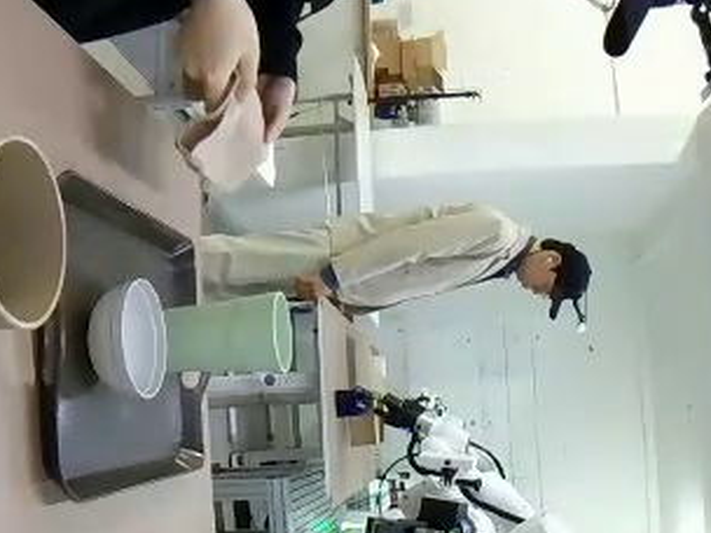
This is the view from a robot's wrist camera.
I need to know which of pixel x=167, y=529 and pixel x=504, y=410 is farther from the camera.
pixel x=504, y=410

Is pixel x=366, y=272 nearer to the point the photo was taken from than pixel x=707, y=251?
Yes.

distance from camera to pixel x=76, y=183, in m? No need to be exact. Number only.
0.7

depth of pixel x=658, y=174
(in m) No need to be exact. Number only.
4.6

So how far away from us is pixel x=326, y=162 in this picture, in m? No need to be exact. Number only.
4.1

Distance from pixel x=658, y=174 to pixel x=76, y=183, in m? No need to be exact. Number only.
4.3

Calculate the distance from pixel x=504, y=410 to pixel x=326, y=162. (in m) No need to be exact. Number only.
2.1

